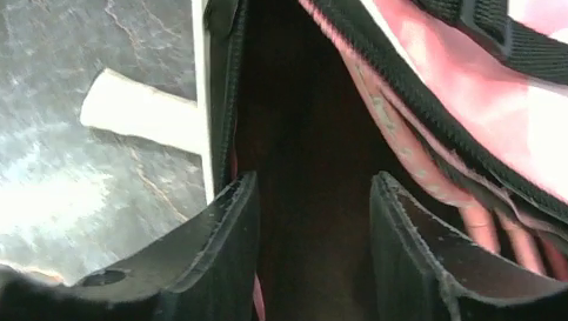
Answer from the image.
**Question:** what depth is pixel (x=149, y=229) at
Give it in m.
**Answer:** 0.27

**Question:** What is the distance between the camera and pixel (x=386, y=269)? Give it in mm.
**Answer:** 107

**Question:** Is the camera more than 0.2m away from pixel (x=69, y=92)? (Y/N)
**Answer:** Y

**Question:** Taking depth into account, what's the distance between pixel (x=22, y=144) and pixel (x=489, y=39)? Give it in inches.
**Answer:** 9

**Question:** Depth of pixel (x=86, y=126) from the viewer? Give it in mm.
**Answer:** 273

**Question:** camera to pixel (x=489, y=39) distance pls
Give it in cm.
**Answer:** 13

